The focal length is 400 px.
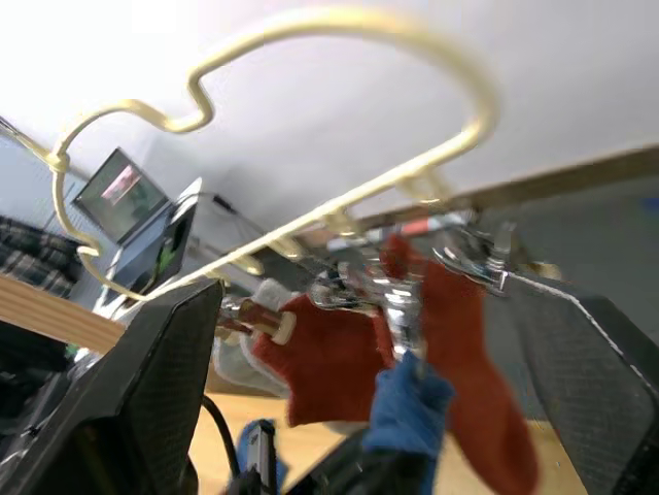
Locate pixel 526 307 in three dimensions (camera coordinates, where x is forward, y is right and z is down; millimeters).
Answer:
(94, 46, 14)

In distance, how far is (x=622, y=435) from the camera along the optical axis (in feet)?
0.211

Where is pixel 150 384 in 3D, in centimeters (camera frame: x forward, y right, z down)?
(6.5, -2.9, 2.2)

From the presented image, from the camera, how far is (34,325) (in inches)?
18.79

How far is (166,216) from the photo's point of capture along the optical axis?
1294 millimetres

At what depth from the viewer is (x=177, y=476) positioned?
0.077 metres

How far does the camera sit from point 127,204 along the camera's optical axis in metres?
1.337

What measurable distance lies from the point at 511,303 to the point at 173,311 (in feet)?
0.263

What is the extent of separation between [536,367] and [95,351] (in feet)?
1.905

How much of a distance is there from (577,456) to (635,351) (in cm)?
2.8

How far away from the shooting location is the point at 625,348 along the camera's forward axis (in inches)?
2.53

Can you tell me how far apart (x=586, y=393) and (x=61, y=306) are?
575mm

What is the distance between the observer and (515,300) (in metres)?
0.099

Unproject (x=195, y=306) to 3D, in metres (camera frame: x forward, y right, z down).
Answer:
(0.085, -0.028, 0.013)

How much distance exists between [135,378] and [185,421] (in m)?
0.022

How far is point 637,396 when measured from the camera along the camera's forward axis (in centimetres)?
6.1

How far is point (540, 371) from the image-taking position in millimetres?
90
